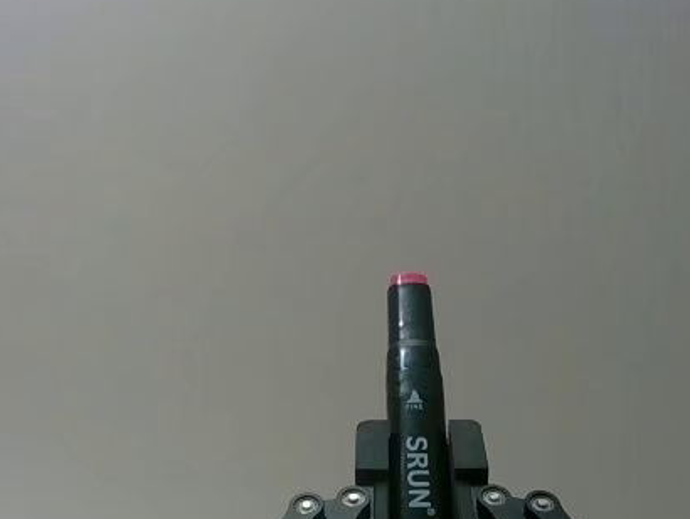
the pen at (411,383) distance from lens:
0.168 m
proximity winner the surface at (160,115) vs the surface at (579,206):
the surface at (579,206)
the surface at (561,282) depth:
0.308 m
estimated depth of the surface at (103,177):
0.455 m
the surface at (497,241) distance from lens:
0.323 m
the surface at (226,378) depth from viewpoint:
0.413 m
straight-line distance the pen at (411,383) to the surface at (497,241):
0.171 m
